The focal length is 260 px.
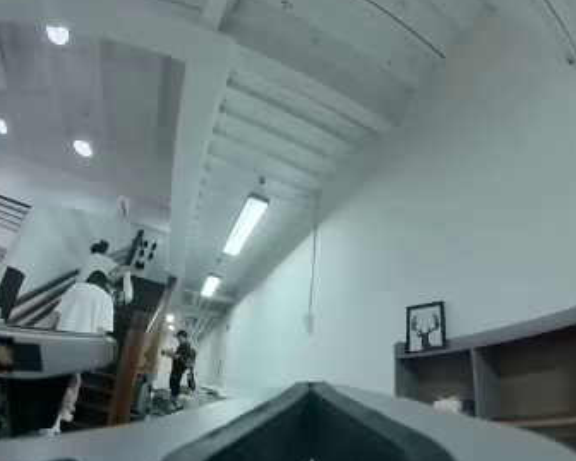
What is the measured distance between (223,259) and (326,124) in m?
2.77

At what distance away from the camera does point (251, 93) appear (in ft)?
5.83

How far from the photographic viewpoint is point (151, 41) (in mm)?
1257

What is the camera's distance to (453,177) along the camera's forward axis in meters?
1.00

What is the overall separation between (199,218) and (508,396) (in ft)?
10.49

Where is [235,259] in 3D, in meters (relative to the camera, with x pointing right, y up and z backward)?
(-0.810, -0.441, -3.947)

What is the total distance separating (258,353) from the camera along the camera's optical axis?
267.3 centimetres

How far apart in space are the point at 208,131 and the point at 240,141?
1.149 ft

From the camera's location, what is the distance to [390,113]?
1.59 m

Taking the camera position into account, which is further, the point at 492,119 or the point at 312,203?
the point at 312,203

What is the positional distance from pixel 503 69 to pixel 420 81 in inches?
25.06

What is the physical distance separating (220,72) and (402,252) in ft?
4.76

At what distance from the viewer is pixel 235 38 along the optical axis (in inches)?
50.53

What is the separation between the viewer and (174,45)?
1.28m

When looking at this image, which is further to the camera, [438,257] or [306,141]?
[306,141]

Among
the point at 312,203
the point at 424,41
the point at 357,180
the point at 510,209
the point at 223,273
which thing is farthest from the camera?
the point at 223,273

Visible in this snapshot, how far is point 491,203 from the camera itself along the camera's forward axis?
0.80 meters

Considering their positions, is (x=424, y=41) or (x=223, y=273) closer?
(x=424, y=41)

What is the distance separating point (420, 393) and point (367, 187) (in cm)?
125.9

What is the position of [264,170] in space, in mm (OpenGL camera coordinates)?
(-215, 553, -2375)

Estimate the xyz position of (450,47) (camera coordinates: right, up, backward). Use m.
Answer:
(0.926, 1.121, -1.218)

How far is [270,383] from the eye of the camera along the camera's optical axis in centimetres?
210.0

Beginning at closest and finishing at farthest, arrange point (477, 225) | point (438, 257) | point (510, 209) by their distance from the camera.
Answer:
point (510, 209)
point (477, 225)
point (438, 257)
